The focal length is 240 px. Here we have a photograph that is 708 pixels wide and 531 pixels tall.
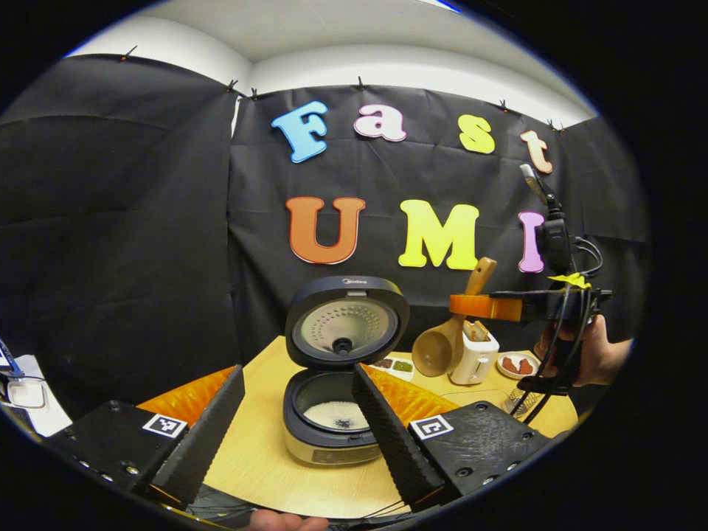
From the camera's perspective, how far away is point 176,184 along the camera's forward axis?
0.622 meters

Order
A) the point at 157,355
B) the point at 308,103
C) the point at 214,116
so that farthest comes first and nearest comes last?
1. the point at 308,103
2. the point at 214,116
3. the point at 157,355

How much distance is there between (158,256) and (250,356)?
0.689m

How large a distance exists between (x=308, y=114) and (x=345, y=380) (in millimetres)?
1121

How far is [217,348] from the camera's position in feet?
2.796

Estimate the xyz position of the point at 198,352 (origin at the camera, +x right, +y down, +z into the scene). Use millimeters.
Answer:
(-625, 415, 753)

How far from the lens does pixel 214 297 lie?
844mm

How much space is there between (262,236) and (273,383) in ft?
2.132

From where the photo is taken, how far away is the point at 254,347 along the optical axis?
976mm

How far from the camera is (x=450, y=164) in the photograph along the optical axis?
83.2 cm

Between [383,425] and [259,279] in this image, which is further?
[259,279]

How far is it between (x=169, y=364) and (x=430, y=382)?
92.9 cm

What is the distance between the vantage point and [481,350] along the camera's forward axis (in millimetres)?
548

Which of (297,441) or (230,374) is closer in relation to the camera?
(230,374)

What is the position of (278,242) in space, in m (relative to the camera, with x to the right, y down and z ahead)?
(-0.303, -0.108, 0.912)

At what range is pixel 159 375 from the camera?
1.864ft

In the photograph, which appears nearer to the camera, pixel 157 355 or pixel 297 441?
pixel 297 441

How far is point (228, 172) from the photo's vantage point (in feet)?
2.787

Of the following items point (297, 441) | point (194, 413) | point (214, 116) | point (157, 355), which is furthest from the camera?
point (214, 116)

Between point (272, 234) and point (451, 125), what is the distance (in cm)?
95.9

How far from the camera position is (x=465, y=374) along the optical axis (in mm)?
557

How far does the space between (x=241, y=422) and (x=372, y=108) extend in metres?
1.289

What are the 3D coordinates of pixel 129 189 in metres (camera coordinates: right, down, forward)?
(-0.684, -0.287, 0.446)
